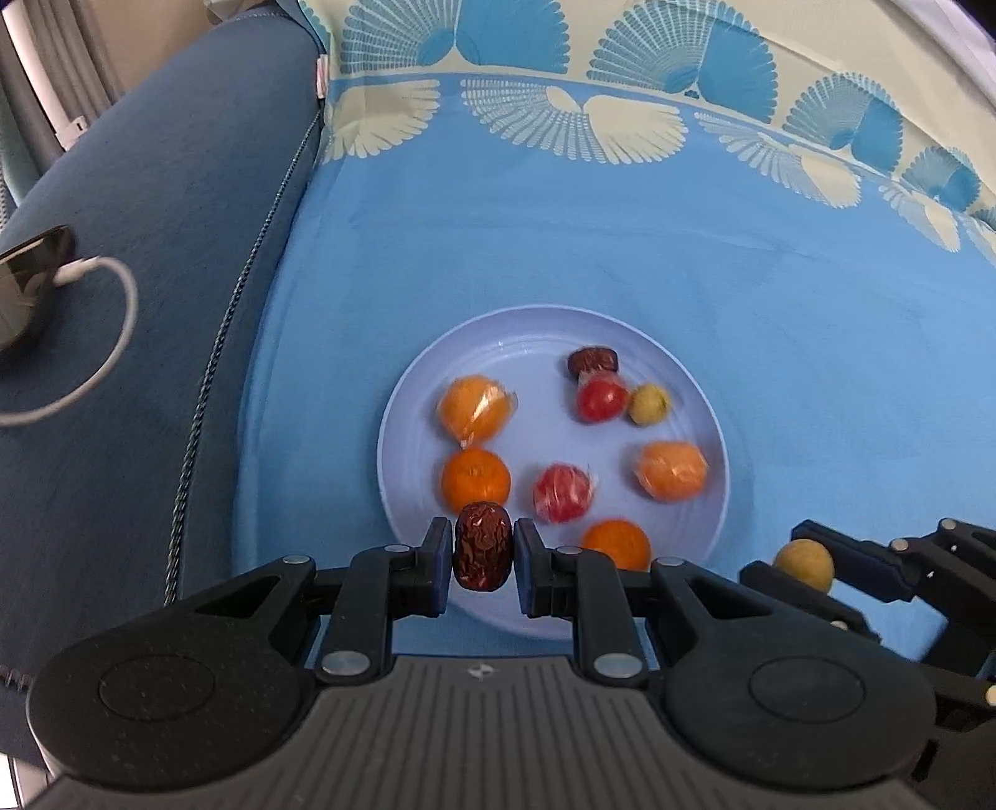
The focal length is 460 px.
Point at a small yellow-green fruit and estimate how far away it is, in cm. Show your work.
Position in the image: (649, 404)
Opposite edges: (649, 383), (649, 425)
Size in pixels = 425 - 383 = 42 px
True size ~ 2.5 cm
Distance from the camera = focal length * true size / size in pixels = 460 * 2.5 / 42 = 27.4 cm
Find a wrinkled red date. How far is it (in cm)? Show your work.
Position in the image: (483, 547)
Opposite edges: (480, 591), (488, 502)
Size in pixels = sqrt((488 - 480)**2 + (591 - 502)**2) = 89 px
True size ~ 2.7 cm
Distance from the camera = focal length * true size / size in pixels = 460 * 2.7 / 89 = 14.0 cm
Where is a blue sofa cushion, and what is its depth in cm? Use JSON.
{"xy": [156, 281], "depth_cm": 19.1}
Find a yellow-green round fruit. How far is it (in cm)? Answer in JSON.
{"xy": [805, 564], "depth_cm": 13.6}
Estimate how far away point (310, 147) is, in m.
0.391
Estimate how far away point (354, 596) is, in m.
0.079
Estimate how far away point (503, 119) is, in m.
0.435
